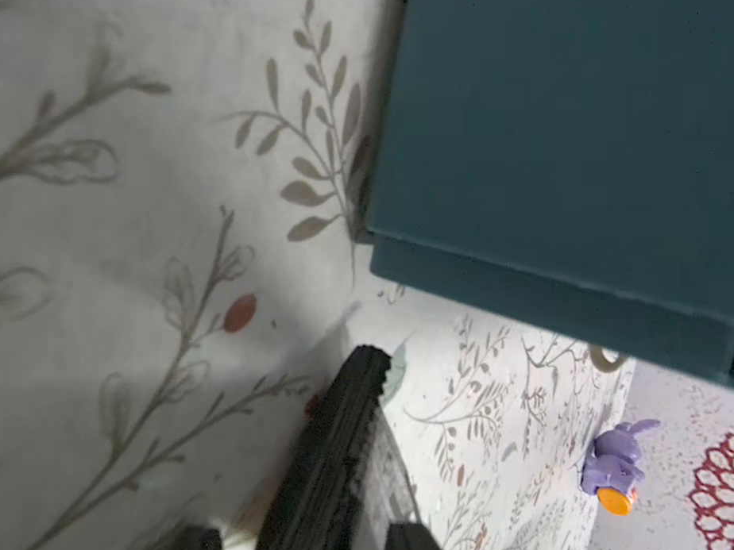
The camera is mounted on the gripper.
camera-to-point at column 515, row 200 distance	8.6cm
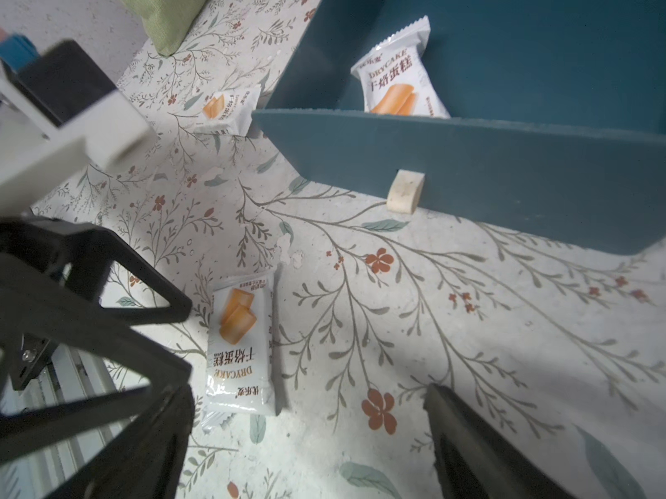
camera-to-point at column 532, row 370 distance	13.1cm
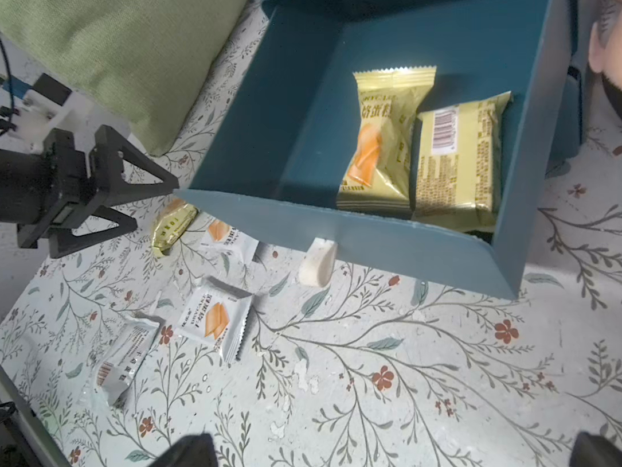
camera-to-point at column 149, row 105 distance	57.5cm
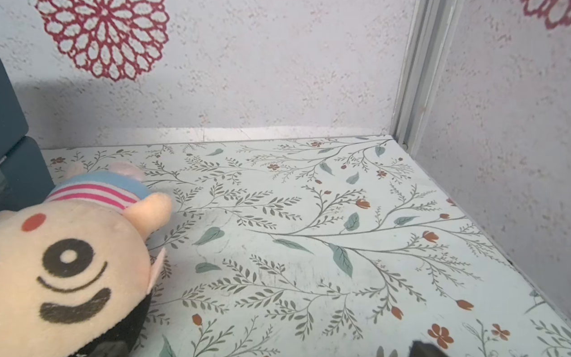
camera-to-point at column 350, row 302 distance	24.5cm
